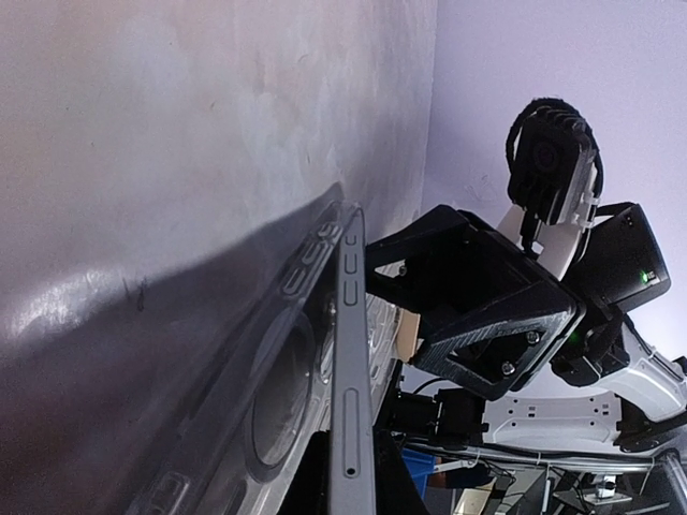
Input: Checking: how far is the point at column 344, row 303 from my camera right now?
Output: The depth is 9.6 cm.
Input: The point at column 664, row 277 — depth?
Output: Estimated at 19.0 cm.
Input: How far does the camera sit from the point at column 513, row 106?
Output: That's 55.9 cm.
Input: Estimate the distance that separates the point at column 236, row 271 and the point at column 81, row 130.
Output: ~5.1 cm
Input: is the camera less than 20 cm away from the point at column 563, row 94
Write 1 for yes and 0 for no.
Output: 0
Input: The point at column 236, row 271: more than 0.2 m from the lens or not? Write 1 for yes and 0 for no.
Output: 0
